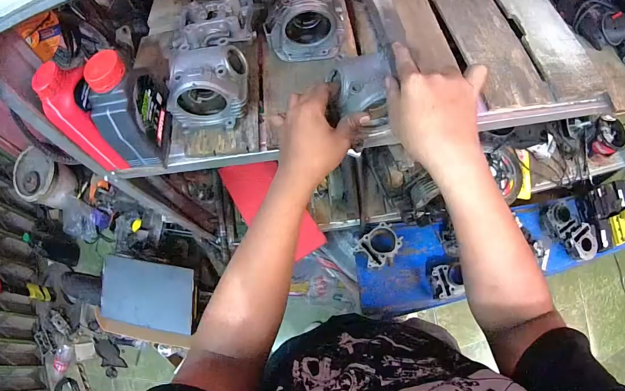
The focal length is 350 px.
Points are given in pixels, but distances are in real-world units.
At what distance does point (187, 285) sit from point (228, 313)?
2.608 ft

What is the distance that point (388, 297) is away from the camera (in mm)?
1021

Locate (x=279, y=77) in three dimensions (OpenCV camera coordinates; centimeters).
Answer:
(-5.6, -19.3, 56.0)

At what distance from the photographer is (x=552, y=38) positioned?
0.57m

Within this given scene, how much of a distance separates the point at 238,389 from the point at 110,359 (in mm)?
1543

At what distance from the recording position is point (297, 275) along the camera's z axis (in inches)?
51.63

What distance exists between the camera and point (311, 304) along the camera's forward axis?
1.30 meters

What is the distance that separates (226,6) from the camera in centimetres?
52.3

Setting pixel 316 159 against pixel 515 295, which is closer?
pixel 515 295

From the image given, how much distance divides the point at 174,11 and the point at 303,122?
1.590 feet

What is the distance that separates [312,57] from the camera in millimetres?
567

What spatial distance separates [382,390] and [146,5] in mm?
961

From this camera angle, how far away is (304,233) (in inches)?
39.50

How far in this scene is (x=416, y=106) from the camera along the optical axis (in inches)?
12.87

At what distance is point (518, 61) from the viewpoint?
1.835 feet

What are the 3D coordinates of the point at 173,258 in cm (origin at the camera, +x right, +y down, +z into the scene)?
(-62.5, 29.7, 149.4)

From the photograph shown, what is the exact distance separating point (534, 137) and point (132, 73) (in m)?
1.17

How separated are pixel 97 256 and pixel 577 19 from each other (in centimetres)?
217.4

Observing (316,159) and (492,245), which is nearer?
(492,245)

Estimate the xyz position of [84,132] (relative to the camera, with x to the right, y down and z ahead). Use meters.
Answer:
(-0.320, -0.075, 0.411)
